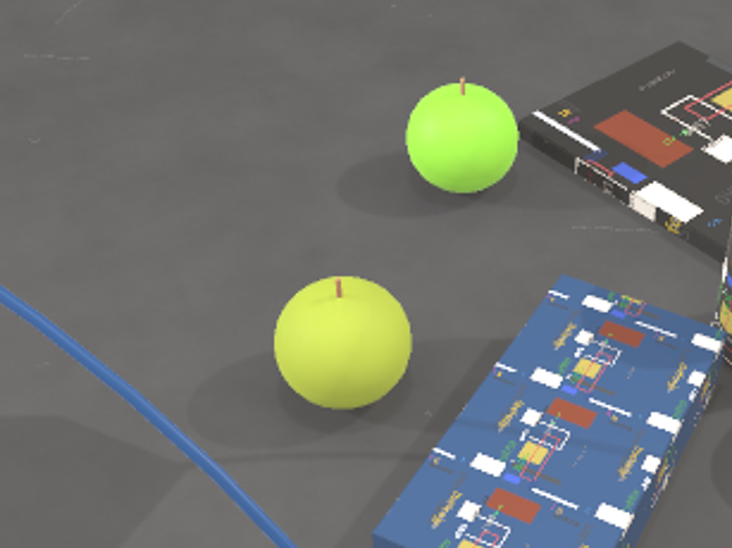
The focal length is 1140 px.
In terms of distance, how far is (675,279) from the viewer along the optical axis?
0.617 meters

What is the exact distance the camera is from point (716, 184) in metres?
0.662

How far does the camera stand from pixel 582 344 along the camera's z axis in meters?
0.528

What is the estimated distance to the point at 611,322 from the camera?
53.8 centimetres
